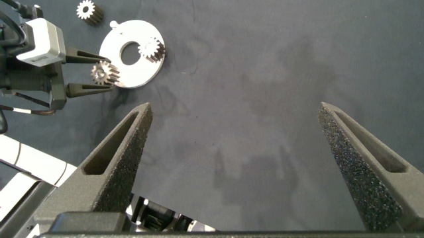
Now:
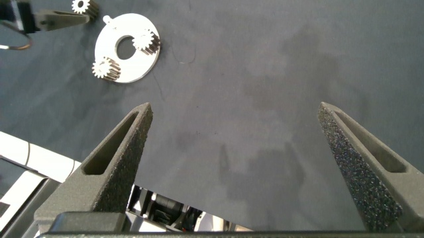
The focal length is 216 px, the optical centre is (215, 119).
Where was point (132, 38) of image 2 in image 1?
[138, 44]
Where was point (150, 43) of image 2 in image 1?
[156, 51]
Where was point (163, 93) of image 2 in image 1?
[164, 102]
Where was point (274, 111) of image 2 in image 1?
[272, 125]
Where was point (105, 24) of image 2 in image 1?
[111, 28]
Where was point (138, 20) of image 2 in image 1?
[145, 27]
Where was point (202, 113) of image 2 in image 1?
[201, 123]
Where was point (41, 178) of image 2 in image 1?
[34, 180]
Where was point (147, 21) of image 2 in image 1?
[154, 29]
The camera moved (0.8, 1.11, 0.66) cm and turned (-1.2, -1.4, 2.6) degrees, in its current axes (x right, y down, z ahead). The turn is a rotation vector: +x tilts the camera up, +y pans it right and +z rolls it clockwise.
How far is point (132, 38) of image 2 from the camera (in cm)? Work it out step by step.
Match in image 1: (138, 44)
Lens distortion: small
Without the rotation = (138, 44) rotated by (1.2, 1.4, -2.6) degrees = (140, 43)
Shift in x = 140 - 132 = 8 px, too small to triangulate
Depth by eye ≈ 42.1 cm
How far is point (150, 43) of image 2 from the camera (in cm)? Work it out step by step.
Match in image 1: (156, 51)
Lens distortion: small
Without the rotation = (156, 51) rotated by (1.2, 1.4, -2.6) degrees = (158, 49)
Shift in x = 158 - 150 = 8 px, too small to triangulate
Depth by eye ≈ 36.7 cm
